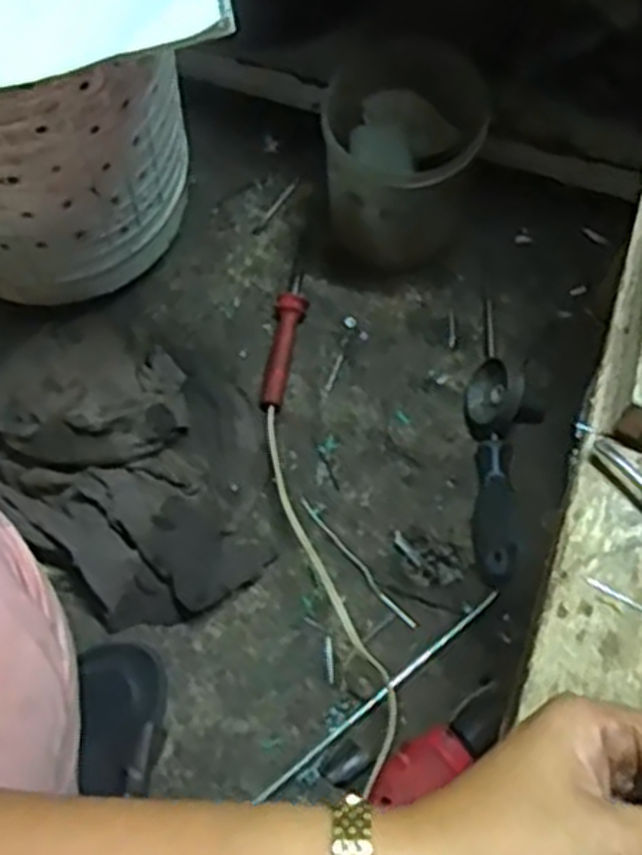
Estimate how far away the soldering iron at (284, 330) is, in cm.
87.9
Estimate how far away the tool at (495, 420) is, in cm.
80.5
